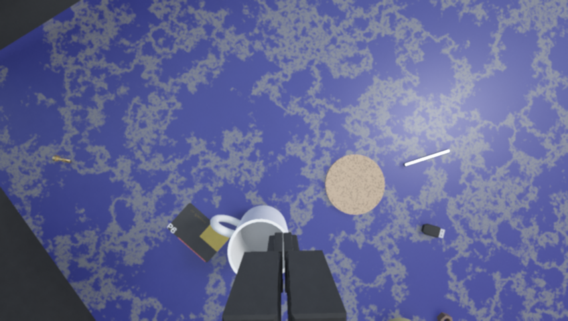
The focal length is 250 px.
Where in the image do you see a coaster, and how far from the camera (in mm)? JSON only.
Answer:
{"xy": [354, 184], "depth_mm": 411}

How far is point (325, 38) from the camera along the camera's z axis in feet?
1.375

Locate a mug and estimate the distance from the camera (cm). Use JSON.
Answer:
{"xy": [250, 233], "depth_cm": 40.1}

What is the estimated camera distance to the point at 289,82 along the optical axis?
0.414 m

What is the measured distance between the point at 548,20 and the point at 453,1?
0.175 metres

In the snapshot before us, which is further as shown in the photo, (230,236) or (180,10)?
(180,10)

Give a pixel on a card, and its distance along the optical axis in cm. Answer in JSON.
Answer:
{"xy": [197, 233], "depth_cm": 40.0}

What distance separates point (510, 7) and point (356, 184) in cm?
41.4

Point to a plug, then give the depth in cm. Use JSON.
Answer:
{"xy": [433, 231], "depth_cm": 41.1}

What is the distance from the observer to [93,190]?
394 millimetres

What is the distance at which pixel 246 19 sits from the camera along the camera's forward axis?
413mm

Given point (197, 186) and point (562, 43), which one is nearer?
point (197, 186)

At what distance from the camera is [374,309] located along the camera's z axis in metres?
0.412

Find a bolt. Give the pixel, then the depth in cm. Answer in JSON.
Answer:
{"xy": [58, 158], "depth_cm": 38.6}

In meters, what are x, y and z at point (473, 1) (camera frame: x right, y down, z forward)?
(0.328, -0.276, 0.434)

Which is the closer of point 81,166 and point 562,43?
point 81,166

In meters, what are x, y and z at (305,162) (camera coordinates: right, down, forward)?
(0.036, 0.003, 0.412)

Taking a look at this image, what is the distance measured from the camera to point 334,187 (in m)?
0.410

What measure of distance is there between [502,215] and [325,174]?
312 millimetres

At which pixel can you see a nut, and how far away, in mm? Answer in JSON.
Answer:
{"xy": [443, 317], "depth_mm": 407}

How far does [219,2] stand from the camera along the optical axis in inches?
16.20

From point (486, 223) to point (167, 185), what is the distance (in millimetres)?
536

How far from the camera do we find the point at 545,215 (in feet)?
1.414
